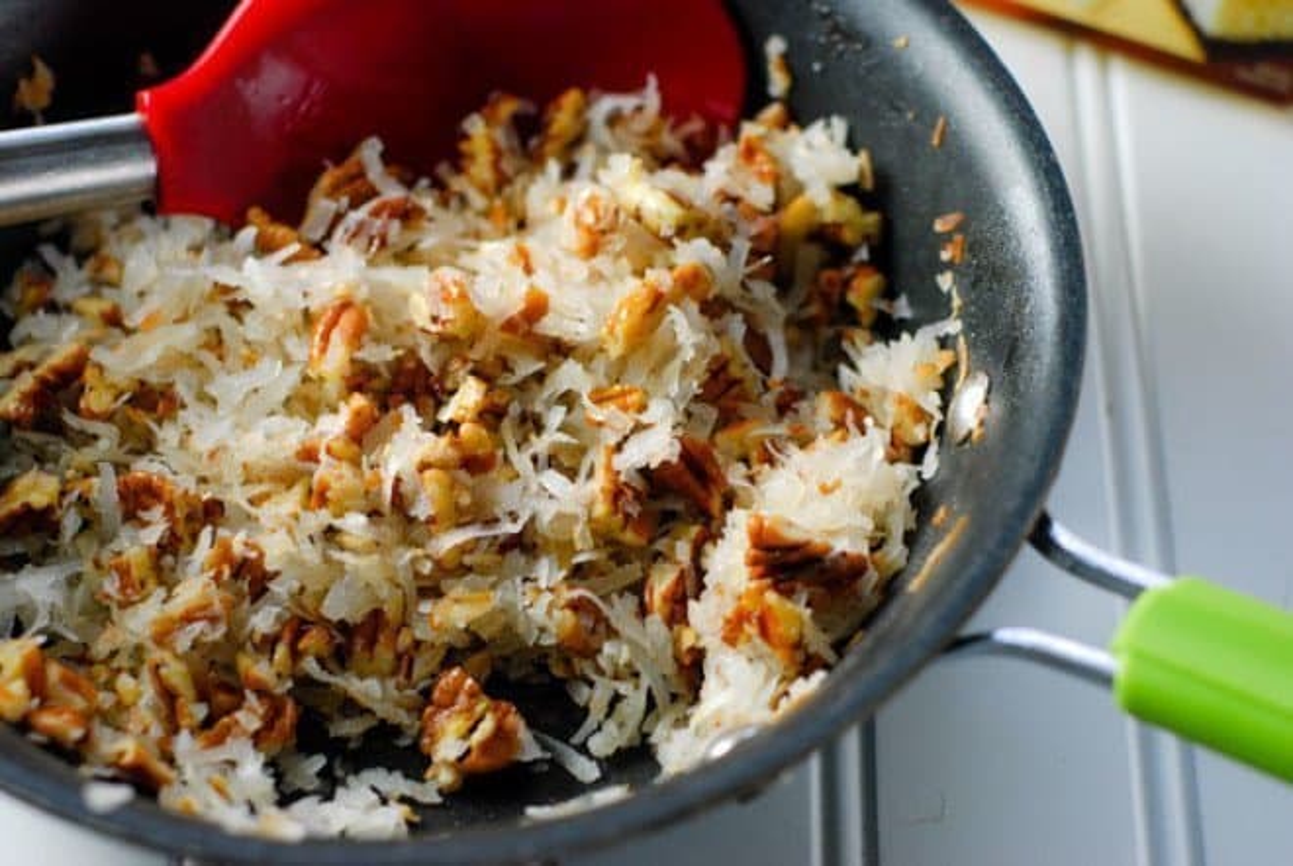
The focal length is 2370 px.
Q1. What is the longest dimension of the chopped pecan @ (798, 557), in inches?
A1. Roughly 0.7 inches.

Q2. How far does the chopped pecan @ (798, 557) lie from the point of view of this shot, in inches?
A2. Roughly 14.2 inches.

